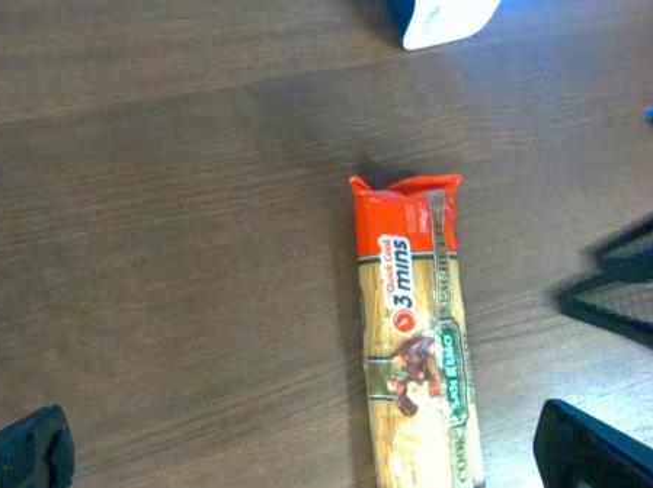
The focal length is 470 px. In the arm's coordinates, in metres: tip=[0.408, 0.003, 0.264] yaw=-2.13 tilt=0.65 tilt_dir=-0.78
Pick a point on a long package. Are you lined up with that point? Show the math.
Long package: pixel (416, 353)
Going straight down, the gripper lands at: (243, 368)
Offset right in the image ≈ 0.126 m
Offset up in the image ≈ 0.013 m
Image right, in the arm's axes = (cos(yaw), sin(yaw)) = (cos(-2.13), sin(-2.13)) = (-0.531, -0.848)
Image up, in the arm's axes = (-sin(yaw), cos(yaw)) = (0.848, -0.531)
Move = offset right × image right + offset up × image up = 0.126 × (-0.531, -0.848) + 0.013 × (0.848, -0.531) = (-0.056, -0.114) m
Target = tip + move = (0.408, 0.003) + (-0.056, -0.114) = (0.352, -0.111) m
Length of the move = √((-0.056)² + (-0.114)²) = 0.127 m
Lined up (within 0.02 m)? 0.127 ≥ 0.02, so no
